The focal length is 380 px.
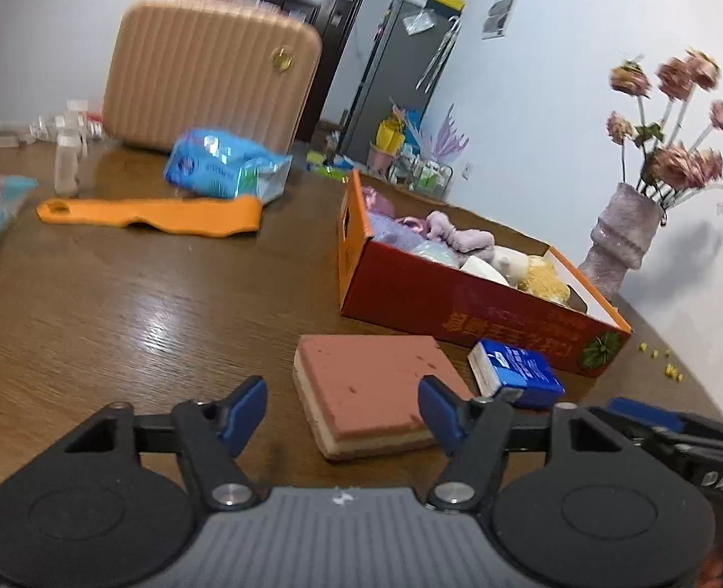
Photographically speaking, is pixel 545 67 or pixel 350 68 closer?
pixel 545 67

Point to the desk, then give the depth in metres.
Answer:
(117, 306), 0.219 metres

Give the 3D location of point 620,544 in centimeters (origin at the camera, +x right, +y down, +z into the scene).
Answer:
(4.1, 3.9, 4.0)

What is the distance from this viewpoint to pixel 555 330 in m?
0.331

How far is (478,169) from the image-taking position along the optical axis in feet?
5.944

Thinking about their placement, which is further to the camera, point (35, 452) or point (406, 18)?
point (406, 18)

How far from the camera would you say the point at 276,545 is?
0.046 m

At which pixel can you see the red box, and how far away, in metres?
(448, 306), 0.307 metres

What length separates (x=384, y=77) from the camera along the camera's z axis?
2662mm

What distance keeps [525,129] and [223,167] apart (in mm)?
1507

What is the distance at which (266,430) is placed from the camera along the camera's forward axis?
192 mm

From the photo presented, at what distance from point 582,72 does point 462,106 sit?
113.5 cm

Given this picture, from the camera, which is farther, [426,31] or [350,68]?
[350,68]

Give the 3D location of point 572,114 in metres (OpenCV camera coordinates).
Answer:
(0.804, -0.669, 1.162)

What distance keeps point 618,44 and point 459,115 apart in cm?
134.3

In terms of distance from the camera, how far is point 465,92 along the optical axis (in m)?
2.147

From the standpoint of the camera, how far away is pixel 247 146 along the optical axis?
1.351ft

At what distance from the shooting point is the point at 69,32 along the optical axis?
165.3 centimetres

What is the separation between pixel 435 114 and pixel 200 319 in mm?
2770
